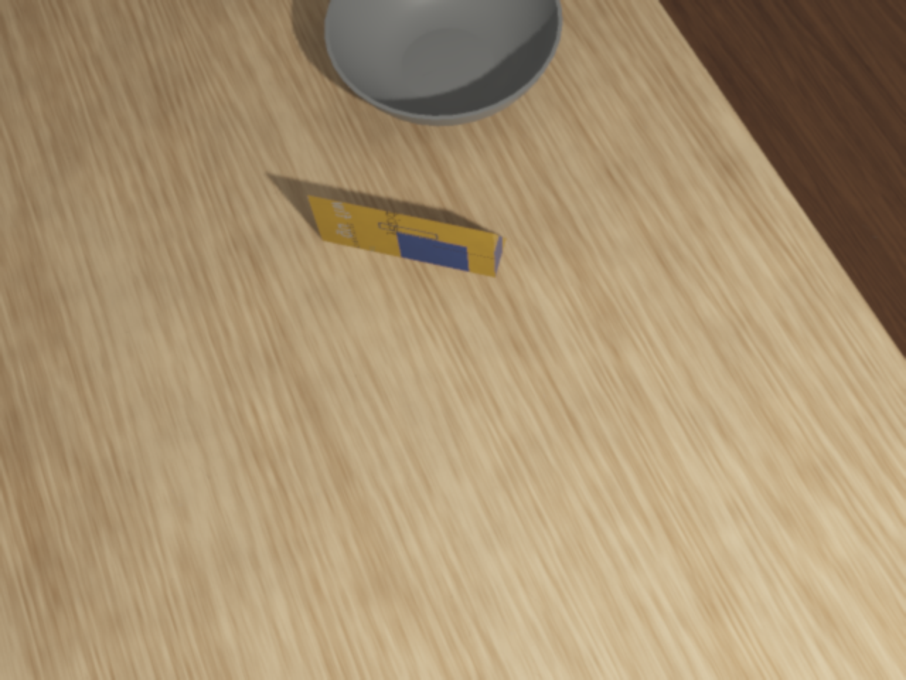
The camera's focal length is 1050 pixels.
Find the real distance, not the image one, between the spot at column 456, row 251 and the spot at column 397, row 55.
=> Approximately 191 mm.
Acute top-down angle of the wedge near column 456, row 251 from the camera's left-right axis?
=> Approximately 15 deg.
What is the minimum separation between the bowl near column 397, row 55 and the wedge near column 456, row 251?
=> Approximately 65 mm.
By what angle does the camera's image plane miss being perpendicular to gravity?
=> Approximately 25 deg.
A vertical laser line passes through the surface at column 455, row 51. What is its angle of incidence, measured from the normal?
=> Approximately 0 deg.
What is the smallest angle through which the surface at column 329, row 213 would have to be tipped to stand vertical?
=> Approximately 0 deg.
